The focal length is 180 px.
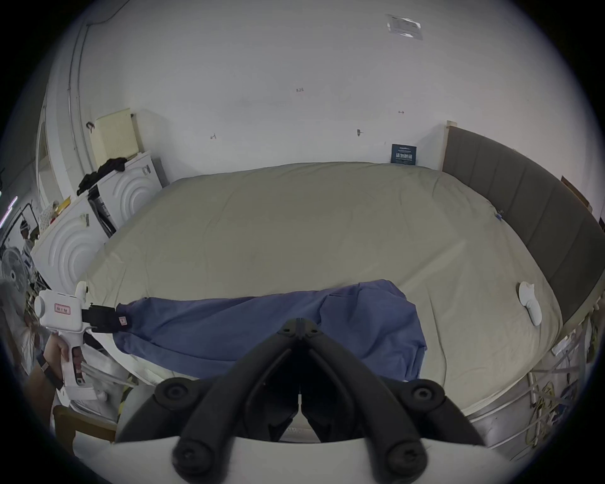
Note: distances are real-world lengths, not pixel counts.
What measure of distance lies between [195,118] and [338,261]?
1367 millimetres

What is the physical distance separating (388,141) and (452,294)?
1.01 metres

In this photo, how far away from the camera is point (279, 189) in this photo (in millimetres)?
730

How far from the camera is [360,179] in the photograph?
752 mm

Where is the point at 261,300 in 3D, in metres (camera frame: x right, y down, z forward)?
(-0.078, 0.111, 0.324)

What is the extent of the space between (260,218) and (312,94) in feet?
2.78

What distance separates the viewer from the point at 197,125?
96.3 cm

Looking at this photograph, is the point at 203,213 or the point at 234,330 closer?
the point at 234,330

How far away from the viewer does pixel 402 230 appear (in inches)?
17.87

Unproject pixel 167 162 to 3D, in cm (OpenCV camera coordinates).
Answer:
(-116.5, -69.4, 115.8)

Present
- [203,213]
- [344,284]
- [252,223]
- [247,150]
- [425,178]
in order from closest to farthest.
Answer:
[344,284], [252,223], [203,213], [425,178], [247,150]

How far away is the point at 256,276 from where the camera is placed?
1.274 feet

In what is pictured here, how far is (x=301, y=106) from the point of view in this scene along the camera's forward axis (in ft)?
2.86

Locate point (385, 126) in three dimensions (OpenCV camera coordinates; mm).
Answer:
(508, -714, 875)

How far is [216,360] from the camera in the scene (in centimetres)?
22.9

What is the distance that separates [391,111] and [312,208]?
2.865 ft

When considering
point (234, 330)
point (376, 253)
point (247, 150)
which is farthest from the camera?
point (247, 150)

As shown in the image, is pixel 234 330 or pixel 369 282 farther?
pixel 369 282

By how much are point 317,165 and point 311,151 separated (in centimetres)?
16.3

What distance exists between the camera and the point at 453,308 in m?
0.26

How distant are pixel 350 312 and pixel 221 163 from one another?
1310 mm

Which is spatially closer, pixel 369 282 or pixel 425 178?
pixel 369 282

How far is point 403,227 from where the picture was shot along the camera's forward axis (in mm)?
462
